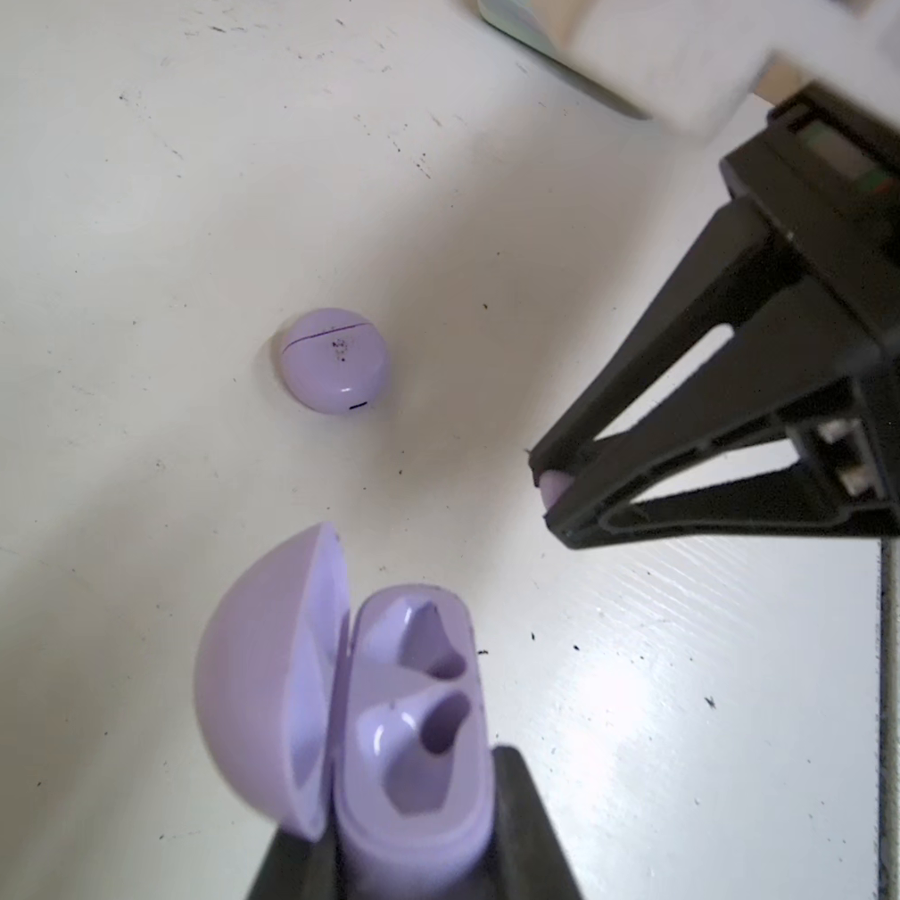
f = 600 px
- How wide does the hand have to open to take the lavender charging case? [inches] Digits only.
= 1.8
